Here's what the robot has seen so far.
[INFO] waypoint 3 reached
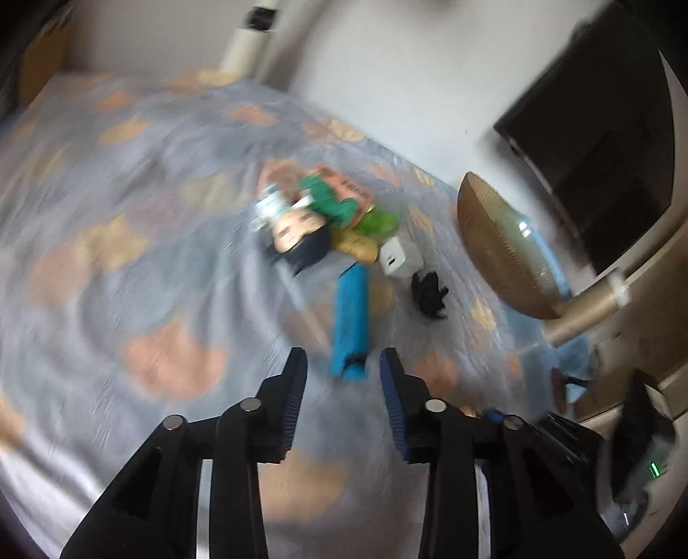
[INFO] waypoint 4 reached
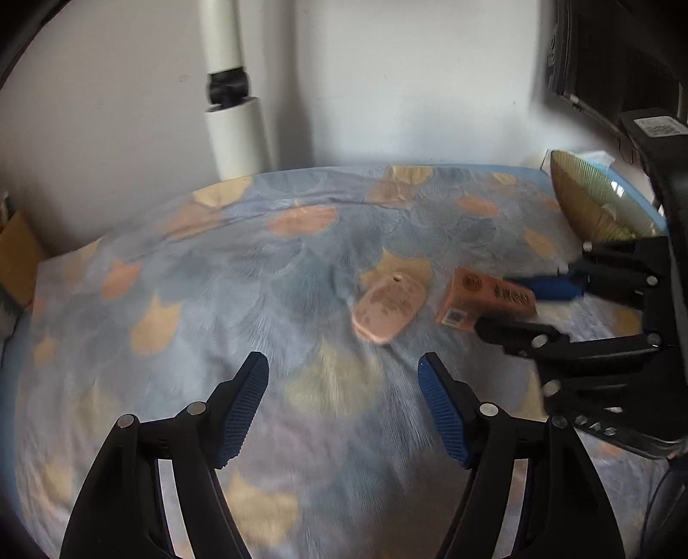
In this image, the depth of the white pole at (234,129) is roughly 162 mm.
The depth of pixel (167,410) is 124 mm.
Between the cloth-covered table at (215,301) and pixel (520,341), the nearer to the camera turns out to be pixel (520,341).
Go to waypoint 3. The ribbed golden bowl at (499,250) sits 256 mm from the camera.
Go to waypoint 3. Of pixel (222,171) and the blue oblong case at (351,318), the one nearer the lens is the blue oblong case at (351,318).
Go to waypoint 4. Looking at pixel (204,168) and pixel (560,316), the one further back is pixel (204,168).
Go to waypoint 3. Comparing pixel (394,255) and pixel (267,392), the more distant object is pixel (394,255).
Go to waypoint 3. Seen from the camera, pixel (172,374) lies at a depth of 113 mm.
